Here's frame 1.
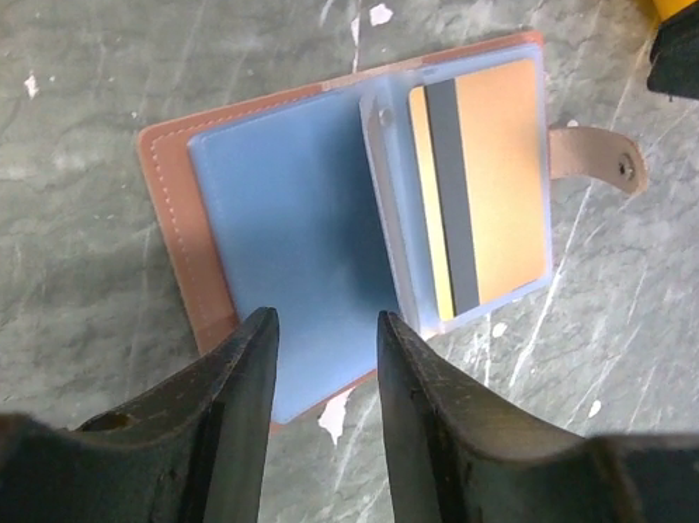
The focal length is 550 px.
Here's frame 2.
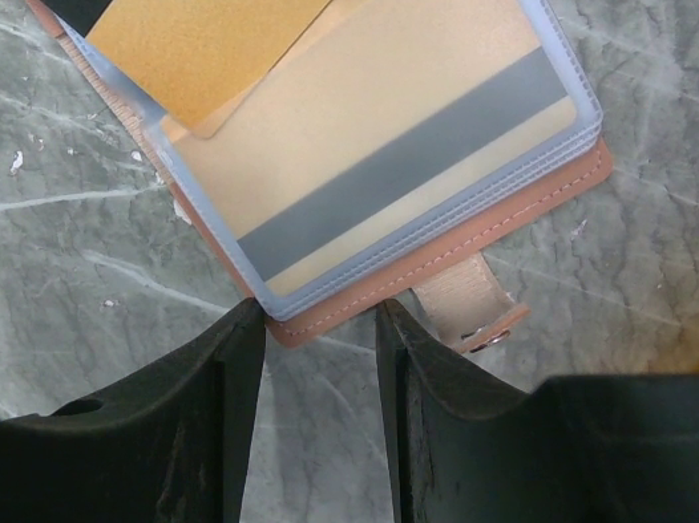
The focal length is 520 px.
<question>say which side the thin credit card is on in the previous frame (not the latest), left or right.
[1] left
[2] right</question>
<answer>2</answer>
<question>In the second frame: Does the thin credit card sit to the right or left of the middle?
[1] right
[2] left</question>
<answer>2</answer>
